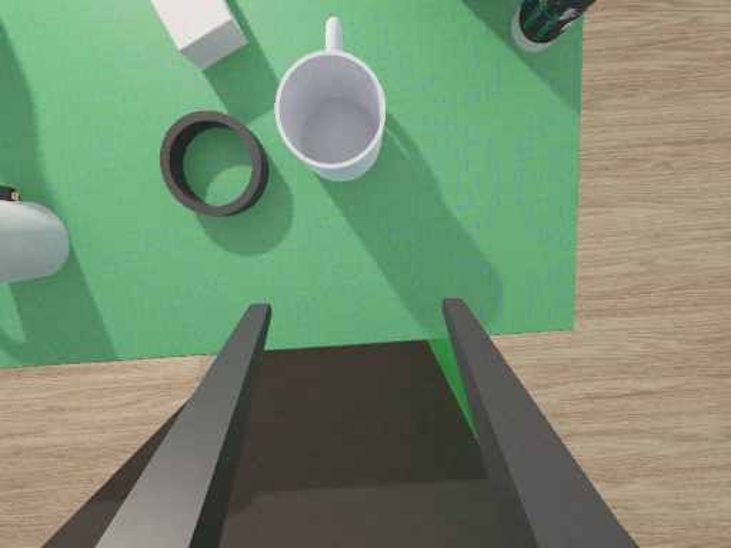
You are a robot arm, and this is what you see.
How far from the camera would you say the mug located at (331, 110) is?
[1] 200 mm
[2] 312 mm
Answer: [2]
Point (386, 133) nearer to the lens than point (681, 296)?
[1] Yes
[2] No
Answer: [1]
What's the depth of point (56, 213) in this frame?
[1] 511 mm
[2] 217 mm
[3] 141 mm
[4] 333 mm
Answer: [4]
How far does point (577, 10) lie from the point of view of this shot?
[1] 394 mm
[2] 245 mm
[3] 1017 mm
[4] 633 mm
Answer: [2]
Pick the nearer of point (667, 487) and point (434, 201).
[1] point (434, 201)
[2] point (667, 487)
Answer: [1]
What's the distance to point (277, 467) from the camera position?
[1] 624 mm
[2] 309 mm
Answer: [1]
